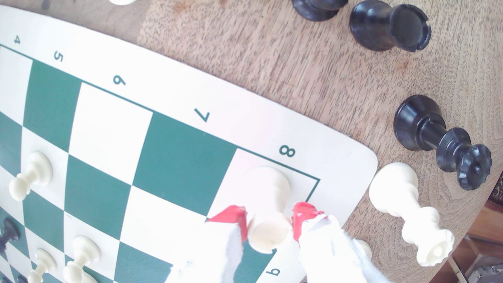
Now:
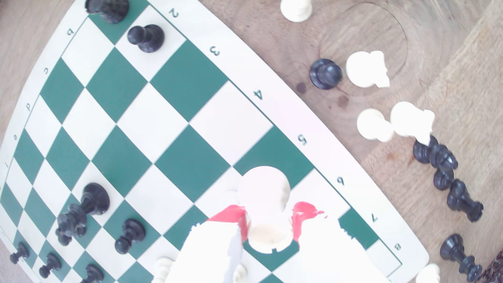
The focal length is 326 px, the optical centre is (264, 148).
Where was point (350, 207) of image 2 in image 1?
[154, 112]
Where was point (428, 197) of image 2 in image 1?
[302, 40]
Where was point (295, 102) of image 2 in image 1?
[42, 21]
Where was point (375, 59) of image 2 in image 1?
out of view
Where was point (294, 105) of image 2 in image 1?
[41, 25]
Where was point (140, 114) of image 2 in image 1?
out of view
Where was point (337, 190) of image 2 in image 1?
[123, 94]
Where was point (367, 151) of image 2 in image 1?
[138, 18]
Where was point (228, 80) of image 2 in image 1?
[0, 45]
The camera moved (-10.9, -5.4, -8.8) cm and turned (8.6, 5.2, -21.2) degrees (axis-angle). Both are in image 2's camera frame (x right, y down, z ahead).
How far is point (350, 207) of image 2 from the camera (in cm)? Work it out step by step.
Same point in image 1: (154, 112)
Lens distortion: too large to triangulate
Depth by eye ≈ 21.0 cm
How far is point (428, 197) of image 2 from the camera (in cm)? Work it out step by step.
Same point in image 1: (302, 40)
Lens distortion: too large to triangulate
Depth by eye ≈ 21.1 cm
